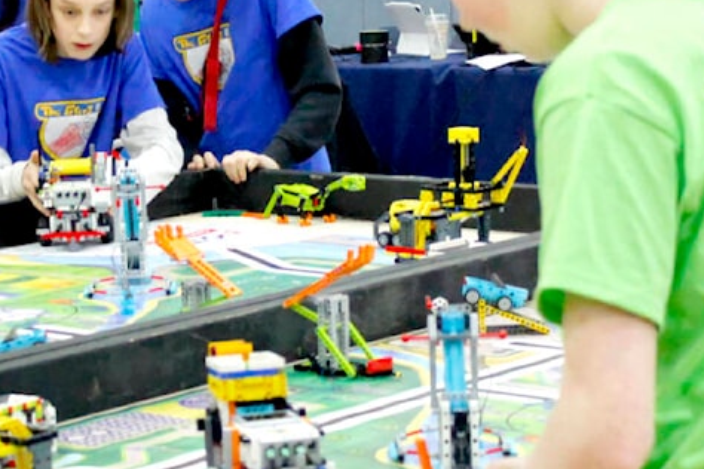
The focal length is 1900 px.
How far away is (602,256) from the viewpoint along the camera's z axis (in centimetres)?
114

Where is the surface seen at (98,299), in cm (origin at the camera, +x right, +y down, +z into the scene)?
(-37, 9, 275)

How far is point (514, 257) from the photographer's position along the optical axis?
2757mm

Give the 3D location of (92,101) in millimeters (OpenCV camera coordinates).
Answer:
(-476, -244, 3470)

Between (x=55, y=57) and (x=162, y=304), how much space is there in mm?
867

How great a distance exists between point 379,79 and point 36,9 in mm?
2738

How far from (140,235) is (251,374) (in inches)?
48.2

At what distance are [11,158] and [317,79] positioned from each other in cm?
74

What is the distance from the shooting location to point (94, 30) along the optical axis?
3.35 m

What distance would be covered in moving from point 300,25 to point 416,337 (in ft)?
4.98

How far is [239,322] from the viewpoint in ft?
7.60

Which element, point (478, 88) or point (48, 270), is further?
point (478, 88)

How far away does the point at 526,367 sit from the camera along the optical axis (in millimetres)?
2306

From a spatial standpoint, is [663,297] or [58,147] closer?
[663,297]

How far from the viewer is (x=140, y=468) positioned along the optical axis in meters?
1.92

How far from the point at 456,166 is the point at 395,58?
3.29m

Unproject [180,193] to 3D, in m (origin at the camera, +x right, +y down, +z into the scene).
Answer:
(-0.32, -0.08, 3.58)

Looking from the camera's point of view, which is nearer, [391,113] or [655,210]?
[655,210]

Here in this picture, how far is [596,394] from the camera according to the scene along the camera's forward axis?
1.15 meters

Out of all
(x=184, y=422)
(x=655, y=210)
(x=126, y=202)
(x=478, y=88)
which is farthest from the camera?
(x=478, y=88)

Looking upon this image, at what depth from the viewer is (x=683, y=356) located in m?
1.22

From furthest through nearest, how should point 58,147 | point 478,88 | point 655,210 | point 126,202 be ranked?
point 478,88
point 58,147
point 126,202
point 655,210

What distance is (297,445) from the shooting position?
1.60 m
